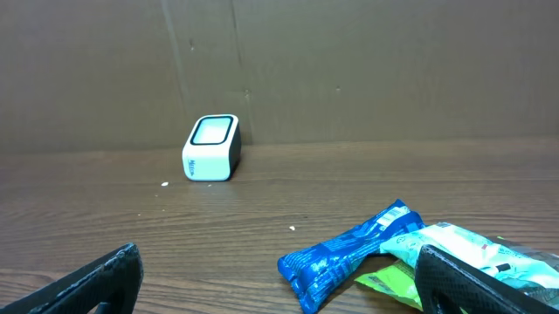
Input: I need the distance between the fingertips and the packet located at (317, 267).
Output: 20.6 cm
